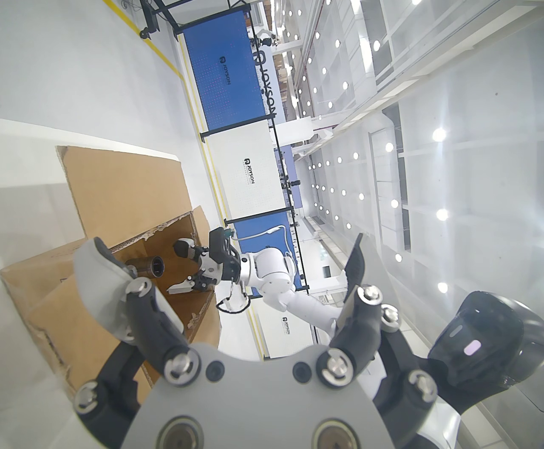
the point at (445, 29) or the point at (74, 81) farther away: The point at (445, 29)
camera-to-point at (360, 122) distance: 553 cm
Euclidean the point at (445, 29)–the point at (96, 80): 452 cm
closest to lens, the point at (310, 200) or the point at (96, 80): The point at (96, 80)
